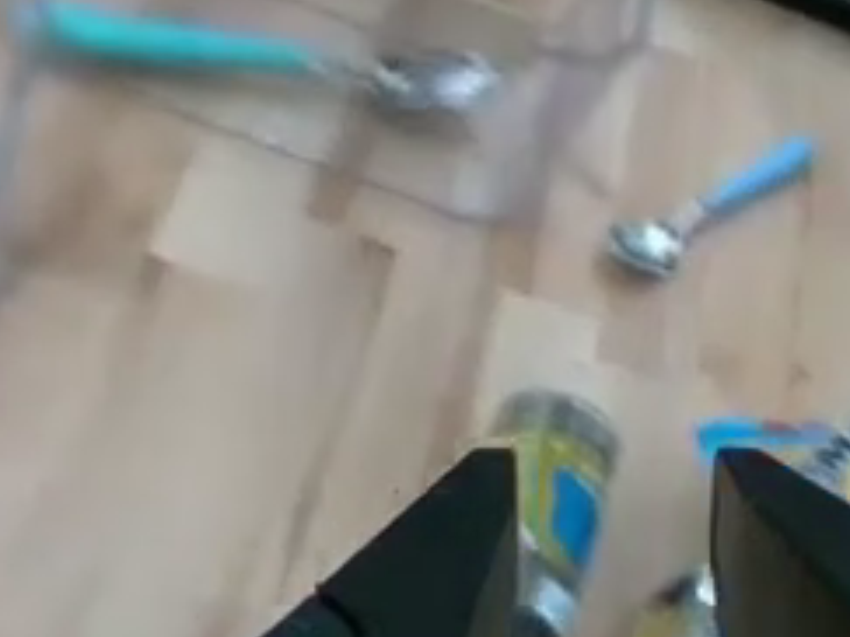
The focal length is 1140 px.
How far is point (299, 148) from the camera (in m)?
0.472
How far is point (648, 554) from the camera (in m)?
0.410
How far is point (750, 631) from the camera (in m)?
0.093
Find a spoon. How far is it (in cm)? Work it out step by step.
Pixel: (421, 85)
Opposite edges: (38, 33), (492, 90)
Apparent size = sqrt((492 - 38)**2 + (90 - 33)**2) = 458 px
Actual size ~ 19.8 cm
Distance from the camera = focal length * actual size / apparent size = 1140 * 19.8 / 458 = 49.3 cm
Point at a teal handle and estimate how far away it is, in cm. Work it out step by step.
Pixel: (117, 36)
Opposite edges: (32, 21), (308, 68)
Apparent size = sqrt((308 - 32)**2 + (68 - 21)**2) = 280 px
Actual size ~ 11.4 cm
Distance from the camera = focal length * actual size / apparent size = 1140 * 11.4 / 280 = 46.4 cm
